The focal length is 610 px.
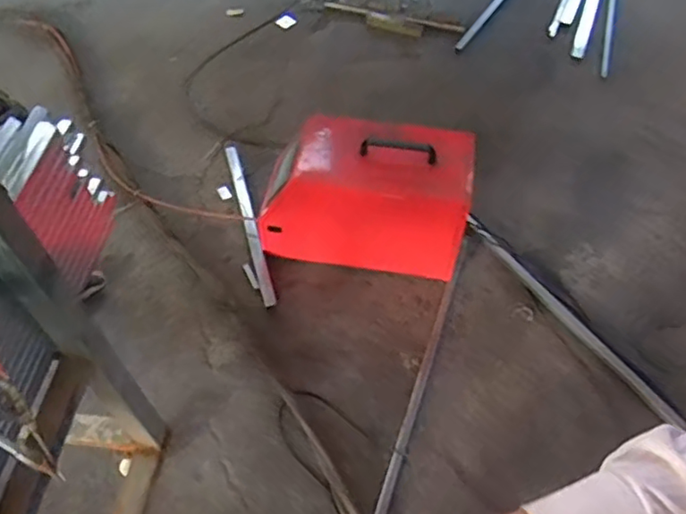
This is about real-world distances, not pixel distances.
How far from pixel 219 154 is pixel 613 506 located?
1.864 meters

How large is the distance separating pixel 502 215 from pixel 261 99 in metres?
1.011

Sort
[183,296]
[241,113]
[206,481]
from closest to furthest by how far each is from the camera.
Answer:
[206,481] → [183,296] → [241,113]

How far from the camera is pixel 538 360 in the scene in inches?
64.51

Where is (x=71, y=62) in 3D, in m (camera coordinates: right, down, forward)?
(-1.044, -0.752, 2.340)

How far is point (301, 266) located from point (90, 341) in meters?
0.863

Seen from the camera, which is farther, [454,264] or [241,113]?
[241,113]

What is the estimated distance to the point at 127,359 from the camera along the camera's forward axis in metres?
1.625

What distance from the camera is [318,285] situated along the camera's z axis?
1730 mm

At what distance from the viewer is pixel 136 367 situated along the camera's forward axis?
161.1 cm

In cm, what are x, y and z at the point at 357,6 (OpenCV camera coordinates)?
(6.0, -104.2, 251.9)

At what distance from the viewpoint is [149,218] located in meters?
1.826

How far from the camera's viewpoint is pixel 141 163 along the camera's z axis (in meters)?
2.033

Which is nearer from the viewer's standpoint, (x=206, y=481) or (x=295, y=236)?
(x=206, y=481)

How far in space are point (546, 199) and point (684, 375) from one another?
2.127 ft

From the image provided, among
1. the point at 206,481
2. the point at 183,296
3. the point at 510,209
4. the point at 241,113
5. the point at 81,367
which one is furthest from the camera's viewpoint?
the point at 241,113

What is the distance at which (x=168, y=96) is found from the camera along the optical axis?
84.21 inches

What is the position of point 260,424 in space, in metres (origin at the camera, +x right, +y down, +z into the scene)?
(-0.202, 0.410, 1.505)

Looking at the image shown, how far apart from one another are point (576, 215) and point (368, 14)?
1.184 metres

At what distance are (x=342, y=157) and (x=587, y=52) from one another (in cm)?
134.6

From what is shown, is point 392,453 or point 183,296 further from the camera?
point 183,296

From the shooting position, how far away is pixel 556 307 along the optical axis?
1.725 meters

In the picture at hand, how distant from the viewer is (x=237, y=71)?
7.574 ft
